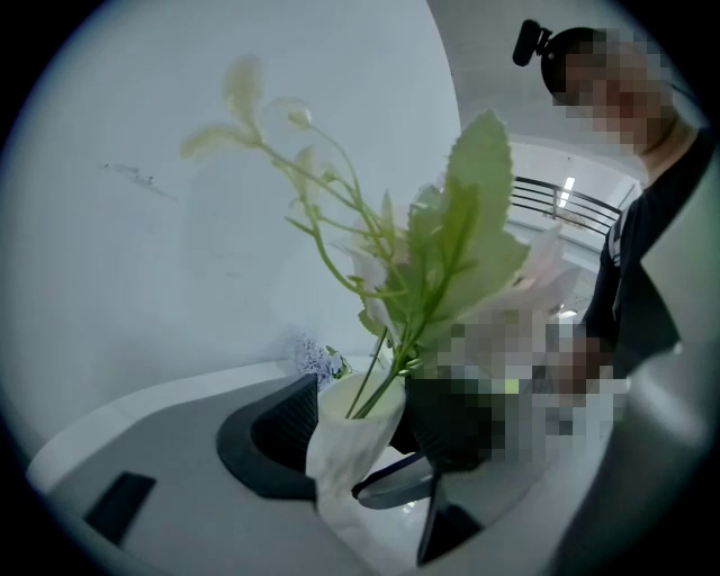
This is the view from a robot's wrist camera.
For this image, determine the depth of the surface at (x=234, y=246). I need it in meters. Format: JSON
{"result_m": 0.248}

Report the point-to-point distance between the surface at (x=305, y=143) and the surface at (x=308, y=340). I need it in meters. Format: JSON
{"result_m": 0.416}

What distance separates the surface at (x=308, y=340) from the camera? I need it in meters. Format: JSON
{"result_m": 0.369}

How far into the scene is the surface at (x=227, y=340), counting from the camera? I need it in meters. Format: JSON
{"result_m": 0.280}

